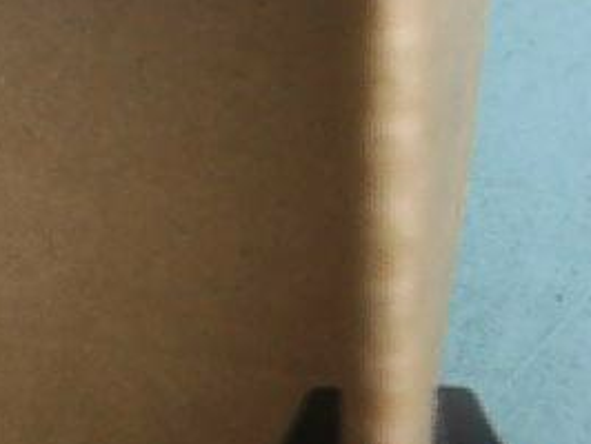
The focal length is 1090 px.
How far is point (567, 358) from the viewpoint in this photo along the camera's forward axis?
0.33m

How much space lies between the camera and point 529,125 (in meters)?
0.34

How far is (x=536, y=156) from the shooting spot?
0.34 meters

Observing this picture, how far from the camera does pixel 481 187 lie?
33.8 cm

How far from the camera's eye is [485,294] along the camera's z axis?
0.33 meters

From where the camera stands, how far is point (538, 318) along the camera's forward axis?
333mm

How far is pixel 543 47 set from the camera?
0.34 m

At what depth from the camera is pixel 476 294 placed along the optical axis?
33.3 cm

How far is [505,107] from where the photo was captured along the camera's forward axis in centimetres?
34.2
